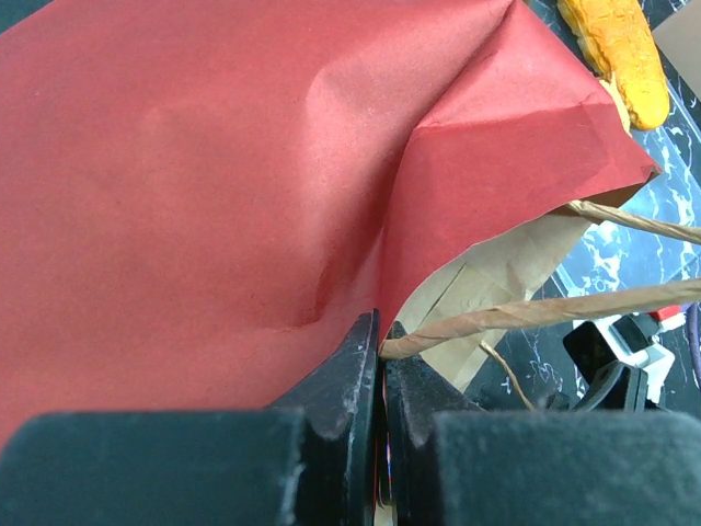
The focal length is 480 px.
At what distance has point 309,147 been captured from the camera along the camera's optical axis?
15.5 centimetres

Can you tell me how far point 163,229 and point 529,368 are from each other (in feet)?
0.980

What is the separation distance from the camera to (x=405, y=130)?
162 millimetres

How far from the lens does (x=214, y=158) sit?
0.523 ft

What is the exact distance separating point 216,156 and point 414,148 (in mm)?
65

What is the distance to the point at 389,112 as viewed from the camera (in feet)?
0.525

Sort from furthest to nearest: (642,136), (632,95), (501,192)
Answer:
1. (642,136)
2. (632,95)
3. (501,192)

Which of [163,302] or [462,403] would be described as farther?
[163,302]

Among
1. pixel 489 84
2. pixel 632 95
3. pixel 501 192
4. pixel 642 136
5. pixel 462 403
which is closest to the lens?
pixel 462 403

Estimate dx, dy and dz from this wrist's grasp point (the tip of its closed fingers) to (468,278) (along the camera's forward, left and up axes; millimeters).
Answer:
(5, -29, 15)

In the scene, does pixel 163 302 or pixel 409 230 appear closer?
pixel 409 230

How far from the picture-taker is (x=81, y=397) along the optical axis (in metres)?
0.166

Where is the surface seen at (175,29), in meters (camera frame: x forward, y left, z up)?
(0.176, 0.062, 0.084)

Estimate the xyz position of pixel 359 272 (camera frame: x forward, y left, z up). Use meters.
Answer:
(0.162, -0.004, -0.003)

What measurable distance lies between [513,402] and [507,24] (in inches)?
10.93

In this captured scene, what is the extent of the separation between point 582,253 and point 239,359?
1.102 feet

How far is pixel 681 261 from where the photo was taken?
42.3cm

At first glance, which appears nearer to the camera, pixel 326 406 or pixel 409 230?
pixel 326 406

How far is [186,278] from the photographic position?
16.2 cm

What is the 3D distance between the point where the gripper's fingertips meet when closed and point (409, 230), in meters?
0.033

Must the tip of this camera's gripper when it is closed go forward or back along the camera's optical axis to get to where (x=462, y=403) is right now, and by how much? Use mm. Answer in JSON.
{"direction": "back", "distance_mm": 72}

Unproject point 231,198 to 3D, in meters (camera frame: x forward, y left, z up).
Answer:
(0.159, 0.038, 0.021)

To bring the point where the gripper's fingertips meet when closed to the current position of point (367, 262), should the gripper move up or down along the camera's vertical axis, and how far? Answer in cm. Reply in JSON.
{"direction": "up", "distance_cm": 2.0}

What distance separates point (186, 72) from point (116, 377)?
10.6 cm

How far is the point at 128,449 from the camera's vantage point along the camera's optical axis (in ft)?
0.111

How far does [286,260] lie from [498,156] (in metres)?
0.075

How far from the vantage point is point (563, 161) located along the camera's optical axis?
5.45 inches
